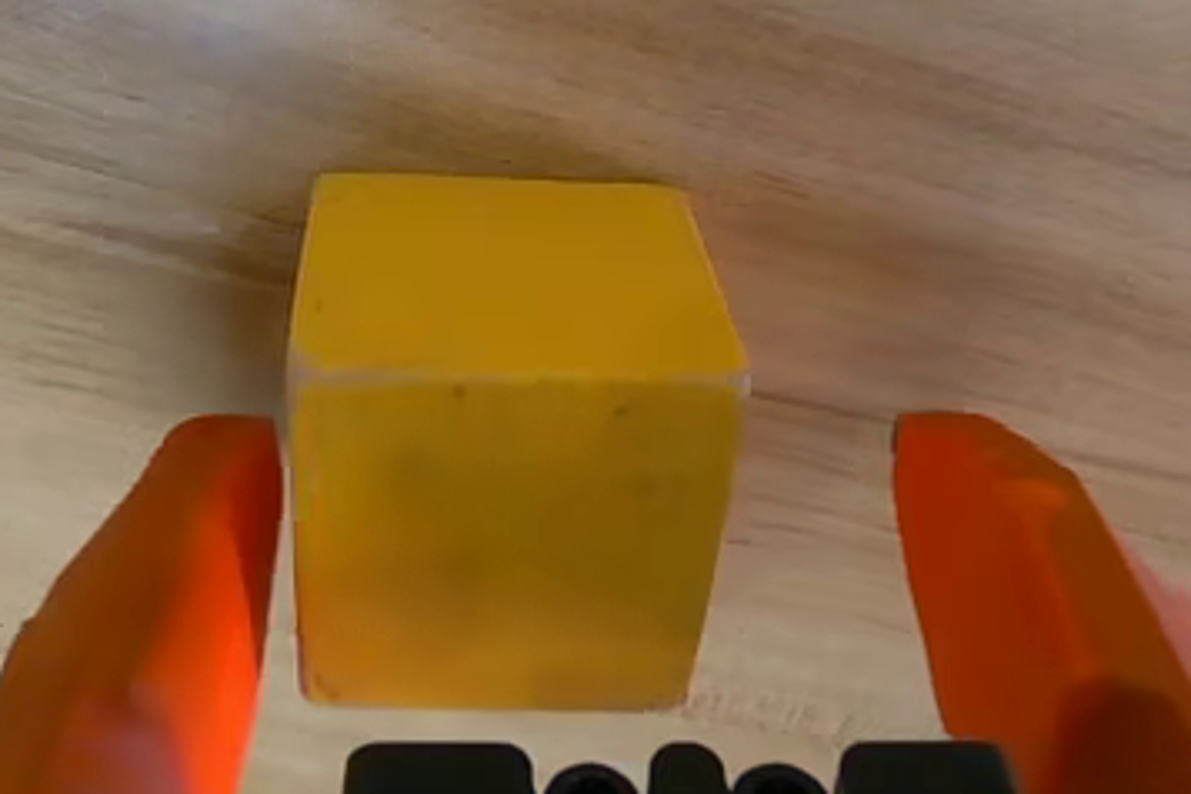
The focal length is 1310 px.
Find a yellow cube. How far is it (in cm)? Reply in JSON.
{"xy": [518, 378], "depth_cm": 10.6}
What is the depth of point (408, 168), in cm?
13.9
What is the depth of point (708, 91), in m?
0.135
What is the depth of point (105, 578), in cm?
10.9
